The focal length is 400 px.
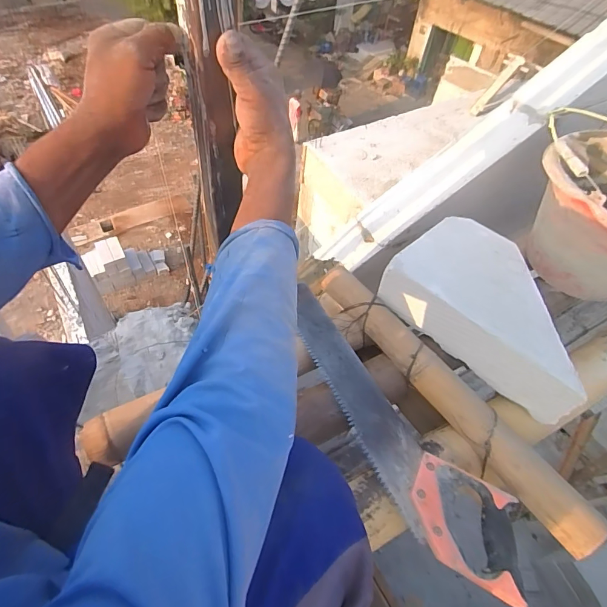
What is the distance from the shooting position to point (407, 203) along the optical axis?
32.86 inches

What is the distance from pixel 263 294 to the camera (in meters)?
0.295

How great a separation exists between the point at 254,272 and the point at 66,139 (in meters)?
0.191

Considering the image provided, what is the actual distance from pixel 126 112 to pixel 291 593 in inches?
15.77

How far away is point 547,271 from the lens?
0.775 m

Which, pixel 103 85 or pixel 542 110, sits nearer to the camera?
pixel 103 85

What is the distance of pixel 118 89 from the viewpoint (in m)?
0.304

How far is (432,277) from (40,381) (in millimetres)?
540

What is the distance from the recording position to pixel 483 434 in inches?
22.61

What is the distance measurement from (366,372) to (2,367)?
0.472 meters

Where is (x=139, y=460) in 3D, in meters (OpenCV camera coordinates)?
(-0.092, 0.087, 0.219)

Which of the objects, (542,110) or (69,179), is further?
(542,110)

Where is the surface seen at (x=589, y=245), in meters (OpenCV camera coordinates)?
(0.467, -0.096, 0.689)

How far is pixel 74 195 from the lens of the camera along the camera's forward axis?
0.333m

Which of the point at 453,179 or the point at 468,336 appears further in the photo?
the point at 453,179

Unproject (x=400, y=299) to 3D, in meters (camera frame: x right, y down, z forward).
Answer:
(0.161, -0.008, 0.686)

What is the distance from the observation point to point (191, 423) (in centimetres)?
23.2

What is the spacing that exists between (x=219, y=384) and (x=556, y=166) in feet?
2.276

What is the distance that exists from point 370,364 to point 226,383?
0.426m

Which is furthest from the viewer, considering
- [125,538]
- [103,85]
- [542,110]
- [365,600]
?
[542,110]

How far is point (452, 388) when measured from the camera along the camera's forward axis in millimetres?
612

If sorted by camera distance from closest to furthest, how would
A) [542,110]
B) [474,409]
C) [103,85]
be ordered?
[103,85]
[474,409]
[542,110]

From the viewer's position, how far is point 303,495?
332 mm
